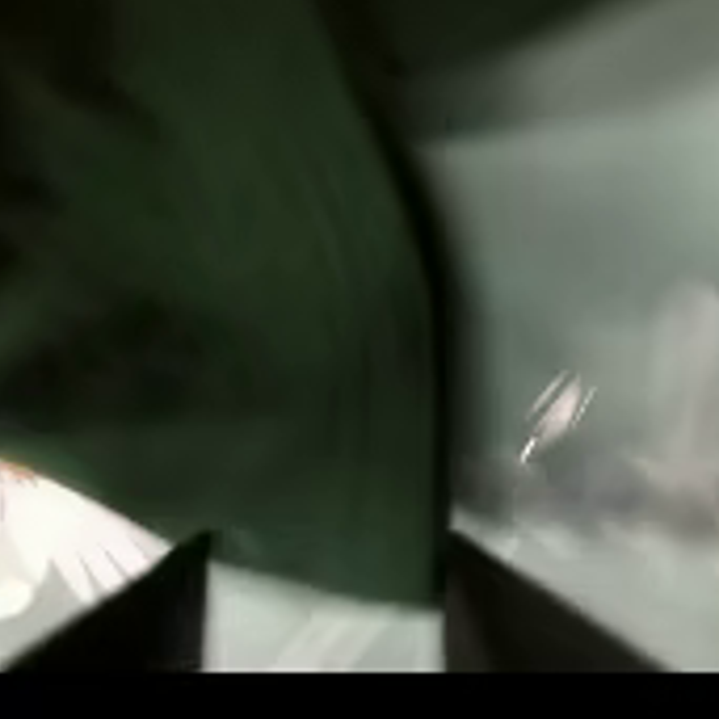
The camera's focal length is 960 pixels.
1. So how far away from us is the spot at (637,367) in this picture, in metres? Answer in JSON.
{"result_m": 0.143}
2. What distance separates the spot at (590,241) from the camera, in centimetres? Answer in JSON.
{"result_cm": 13.4}
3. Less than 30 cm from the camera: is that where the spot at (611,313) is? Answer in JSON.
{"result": true}
